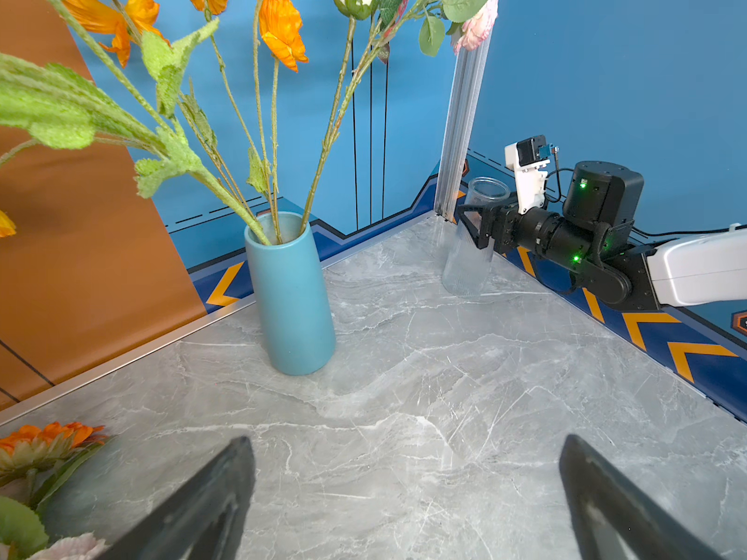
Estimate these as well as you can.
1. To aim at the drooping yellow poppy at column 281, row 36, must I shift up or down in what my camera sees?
up
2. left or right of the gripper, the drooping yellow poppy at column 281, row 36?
left
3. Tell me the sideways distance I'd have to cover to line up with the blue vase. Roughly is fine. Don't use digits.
left by thirteen centimetres
